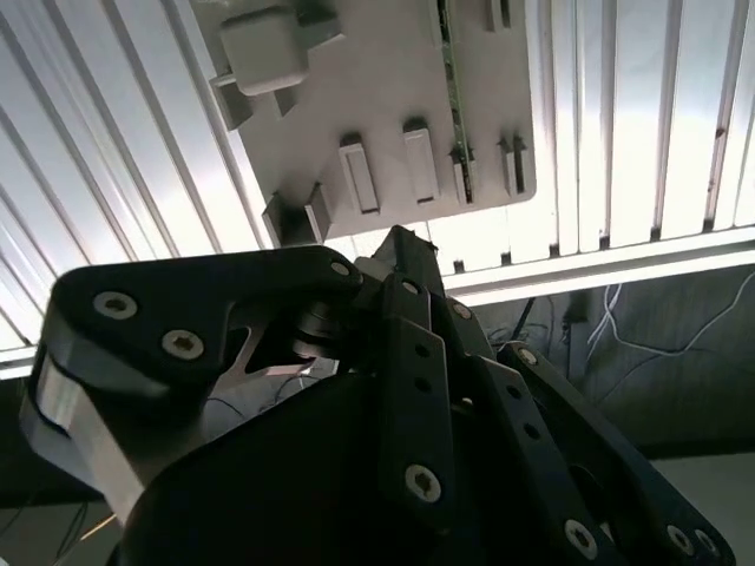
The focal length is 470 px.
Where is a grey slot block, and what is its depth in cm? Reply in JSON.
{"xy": [352, 153], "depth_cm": 33.7}
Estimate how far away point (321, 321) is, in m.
0.11
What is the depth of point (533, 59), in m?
0.31
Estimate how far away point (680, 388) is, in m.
1.56
